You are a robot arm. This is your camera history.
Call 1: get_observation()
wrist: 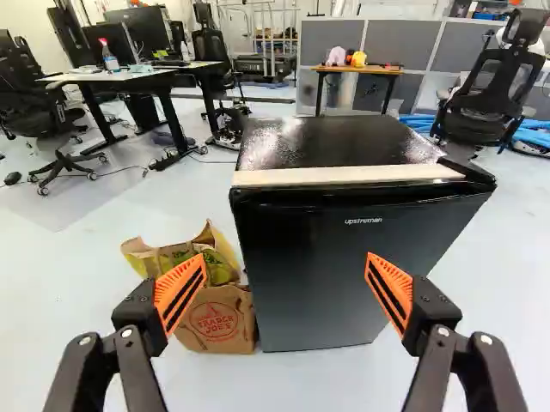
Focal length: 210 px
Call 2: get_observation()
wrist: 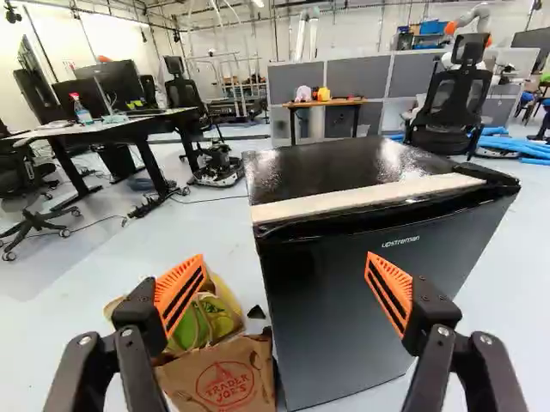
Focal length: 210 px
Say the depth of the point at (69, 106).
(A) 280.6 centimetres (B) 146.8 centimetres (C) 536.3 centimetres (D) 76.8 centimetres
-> (B) 146.8 centimetres
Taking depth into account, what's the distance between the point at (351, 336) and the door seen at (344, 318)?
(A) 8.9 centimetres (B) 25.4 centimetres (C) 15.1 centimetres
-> (A) 8.9 centimetres
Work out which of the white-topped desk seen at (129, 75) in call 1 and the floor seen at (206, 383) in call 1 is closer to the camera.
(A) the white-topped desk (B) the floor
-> (B) the floor
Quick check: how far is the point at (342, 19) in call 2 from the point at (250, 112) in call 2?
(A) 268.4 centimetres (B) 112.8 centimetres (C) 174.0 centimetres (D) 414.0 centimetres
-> (D) 414.0 centimetres
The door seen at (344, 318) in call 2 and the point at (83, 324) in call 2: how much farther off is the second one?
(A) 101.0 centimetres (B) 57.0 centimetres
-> (B) 57.0 centimetres
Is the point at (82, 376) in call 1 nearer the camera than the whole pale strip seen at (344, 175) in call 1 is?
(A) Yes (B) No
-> (A) Yes
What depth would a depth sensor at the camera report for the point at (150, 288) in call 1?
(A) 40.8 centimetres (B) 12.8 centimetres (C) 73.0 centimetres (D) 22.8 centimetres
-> (B) 12.8 centimetres
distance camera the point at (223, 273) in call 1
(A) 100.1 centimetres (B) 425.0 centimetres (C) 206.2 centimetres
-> (A) 100.1 centimetres
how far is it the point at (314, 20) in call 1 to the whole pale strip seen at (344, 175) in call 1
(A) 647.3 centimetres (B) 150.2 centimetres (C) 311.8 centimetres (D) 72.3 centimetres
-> (C) 311.8 centimetres
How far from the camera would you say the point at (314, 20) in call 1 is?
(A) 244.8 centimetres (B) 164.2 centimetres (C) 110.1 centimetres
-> (A) 244.8 centimetres
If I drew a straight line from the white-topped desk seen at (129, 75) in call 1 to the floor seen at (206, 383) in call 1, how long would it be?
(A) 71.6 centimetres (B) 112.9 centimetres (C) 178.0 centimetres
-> (C) 178.0 centimetres
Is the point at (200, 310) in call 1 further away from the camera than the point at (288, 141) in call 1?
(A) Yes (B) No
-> (A) Yes
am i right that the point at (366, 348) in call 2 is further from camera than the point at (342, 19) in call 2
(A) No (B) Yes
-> (A) No
